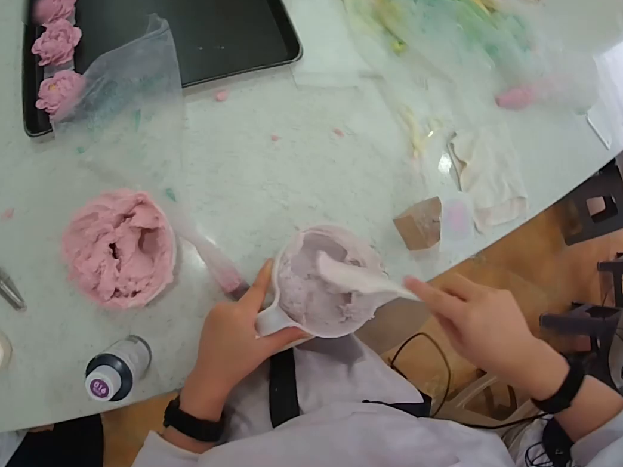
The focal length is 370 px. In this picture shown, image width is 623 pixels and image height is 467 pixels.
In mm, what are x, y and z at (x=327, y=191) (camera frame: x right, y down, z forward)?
(20, -53, 465)

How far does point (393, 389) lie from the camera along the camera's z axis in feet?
1.438

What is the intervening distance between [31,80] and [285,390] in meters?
0.515

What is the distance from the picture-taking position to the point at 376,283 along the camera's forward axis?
1.148 ft

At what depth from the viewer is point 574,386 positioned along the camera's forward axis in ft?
0.853

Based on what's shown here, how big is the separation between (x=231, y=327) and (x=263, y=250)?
0.124 metres

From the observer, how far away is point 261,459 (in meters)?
0.233

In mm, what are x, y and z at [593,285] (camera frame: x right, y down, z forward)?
(1686, 367, 1727)

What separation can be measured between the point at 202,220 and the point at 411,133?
1.017 ft

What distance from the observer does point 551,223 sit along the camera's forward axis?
5.108 ft

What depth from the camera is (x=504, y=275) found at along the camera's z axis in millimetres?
1542

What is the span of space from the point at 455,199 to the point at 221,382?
0.315m

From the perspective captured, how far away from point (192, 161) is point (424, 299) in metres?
0.305

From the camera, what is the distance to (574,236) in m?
1.610

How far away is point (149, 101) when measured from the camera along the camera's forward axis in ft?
1.113

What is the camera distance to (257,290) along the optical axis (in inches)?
14.35

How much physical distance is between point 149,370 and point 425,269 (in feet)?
1.238

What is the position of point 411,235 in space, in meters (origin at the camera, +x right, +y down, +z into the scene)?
(0.126, 0.003, 0.455)
